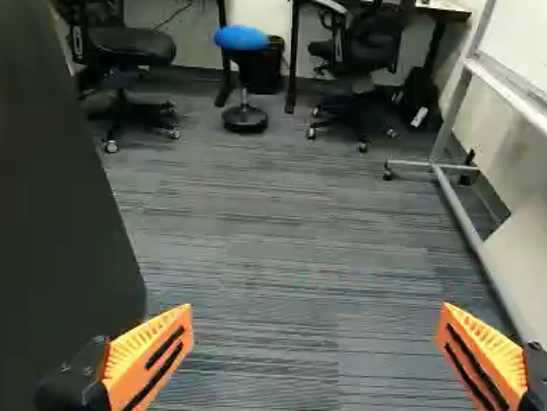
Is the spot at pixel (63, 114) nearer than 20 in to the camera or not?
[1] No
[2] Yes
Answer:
1
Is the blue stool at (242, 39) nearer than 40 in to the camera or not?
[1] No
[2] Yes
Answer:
1
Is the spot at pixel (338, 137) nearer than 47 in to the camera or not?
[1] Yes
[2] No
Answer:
2
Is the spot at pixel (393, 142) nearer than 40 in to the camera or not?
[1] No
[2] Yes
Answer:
1
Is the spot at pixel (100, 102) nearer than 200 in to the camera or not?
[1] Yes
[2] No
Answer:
1
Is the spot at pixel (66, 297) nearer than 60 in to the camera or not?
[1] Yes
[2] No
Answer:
1
